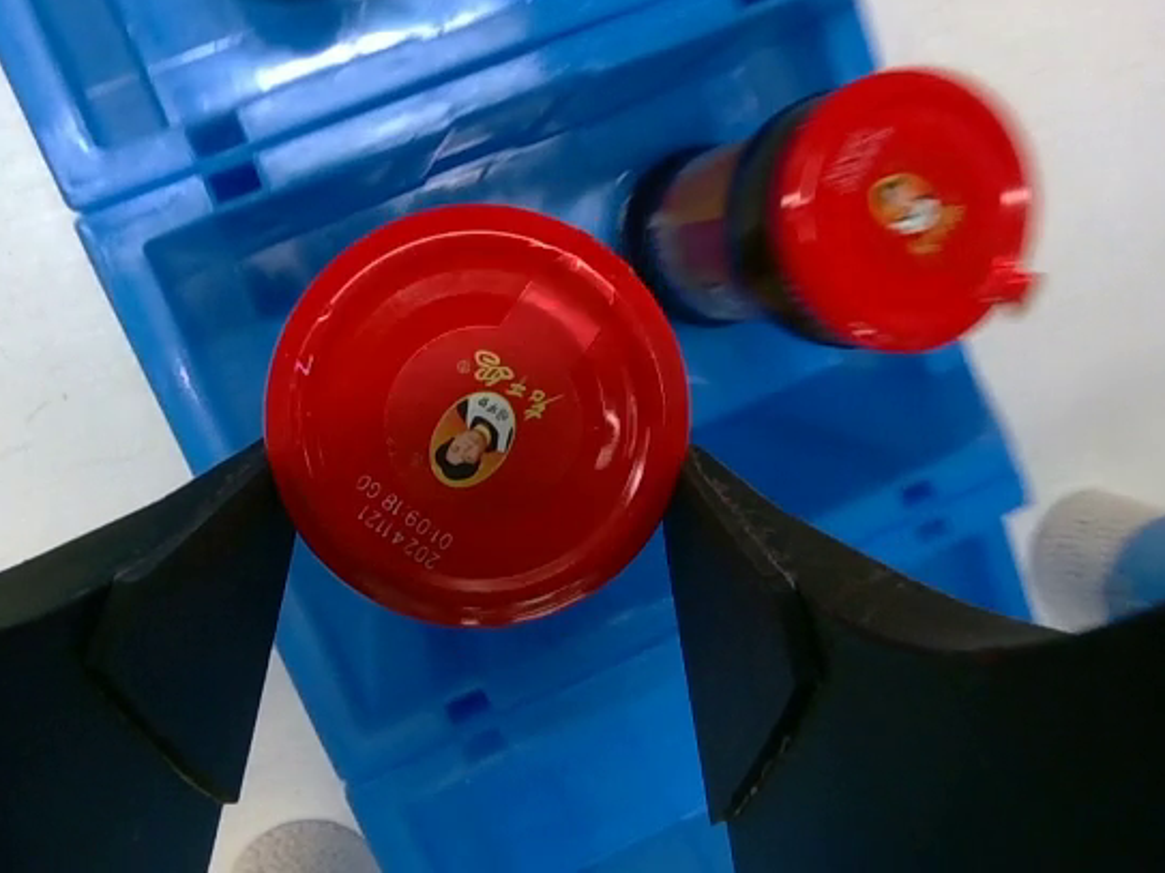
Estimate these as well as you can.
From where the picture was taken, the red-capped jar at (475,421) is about 5 inches away.
